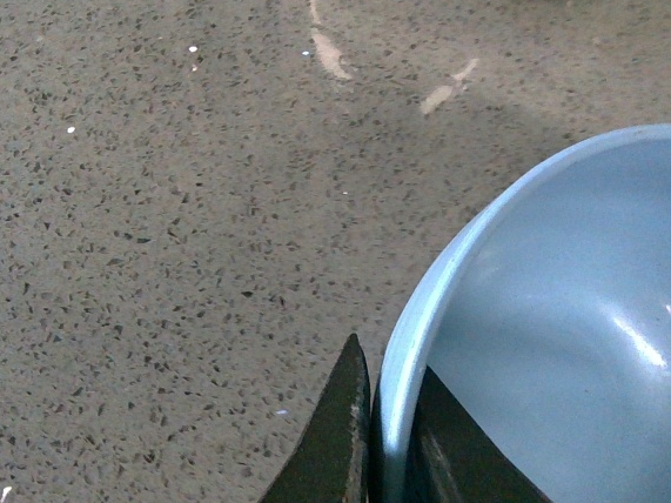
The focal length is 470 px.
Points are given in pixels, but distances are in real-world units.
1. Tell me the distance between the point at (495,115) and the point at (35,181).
0.17 m
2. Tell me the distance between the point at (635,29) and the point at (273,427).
0.22 m
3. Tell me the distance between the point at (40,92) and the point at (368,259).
0.14 m
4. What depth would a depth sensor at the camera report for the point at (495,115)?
It's about 0.19 m away.
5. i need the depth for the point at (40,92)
0.17 m or so.
